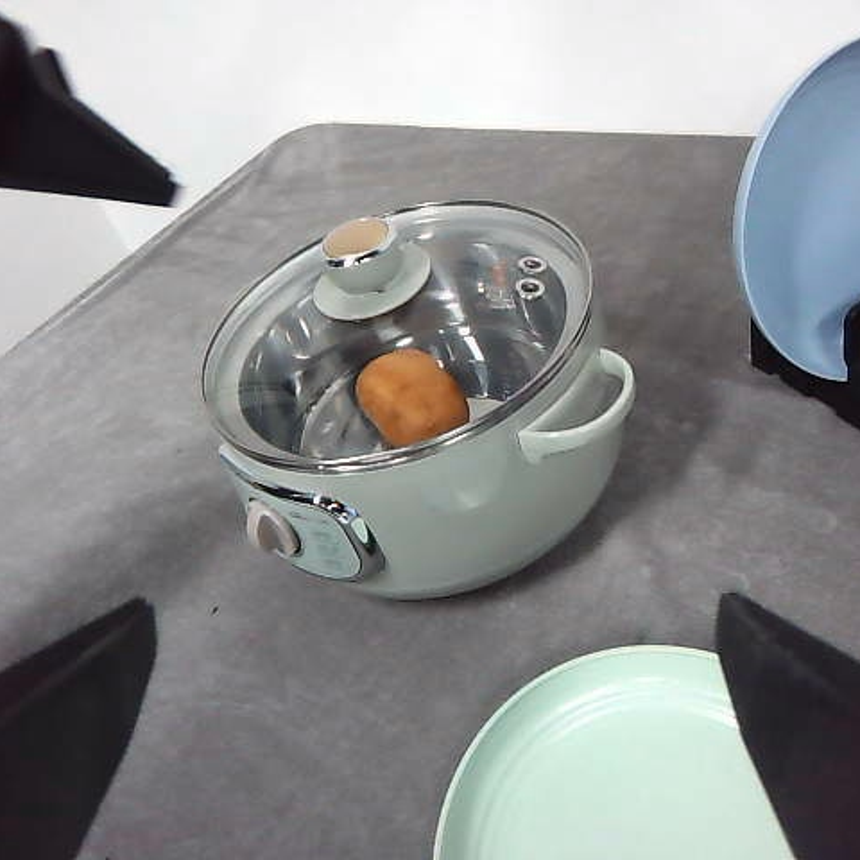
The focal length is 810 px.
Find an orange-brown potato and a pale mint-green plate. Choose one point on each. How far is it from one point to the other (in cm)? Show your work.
Orange-brown potato: at (407, 395), depth: about 49.0 cm
Pale mint-green plate: at (613, 760), depth: about 39.3 cm
Offset in the image plane: about 20.8 cm
Depth offset = 49.0 - 39.3 = 9.7 cm
Total distance = sqrt(offset in the image plane^2 + depth offset^2) = sqrt(20.8^2 + 9.7^2) = 23.0 cm
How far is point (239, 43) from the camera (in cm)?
107.6
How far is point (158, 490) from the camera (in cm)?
64.4
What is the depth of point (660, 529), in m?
0.489
